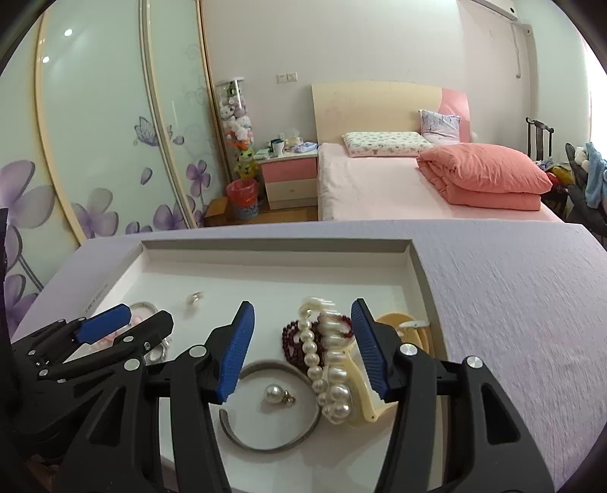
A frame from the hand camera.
camera-to-surface at <315, 355> distance - 14 cm
camera-to-surface at <137, 222> distance - 100 cm
camera-to-surface at <133, 145> distance - 92 cm
